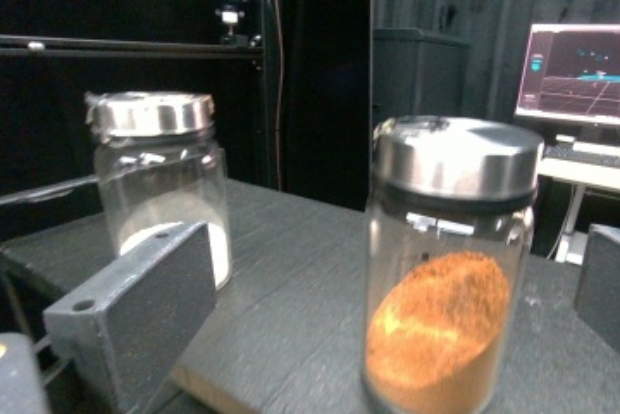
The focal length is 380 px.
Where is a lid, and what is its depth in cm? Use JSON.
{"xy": [128, 114], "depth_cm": 15.9}
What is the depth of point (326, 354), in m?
0.171
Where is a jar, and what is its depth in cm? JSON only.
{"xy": [157, 157], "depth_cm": 16.8}
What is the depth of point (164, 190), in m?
0.173
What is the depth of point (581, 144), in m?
1.729
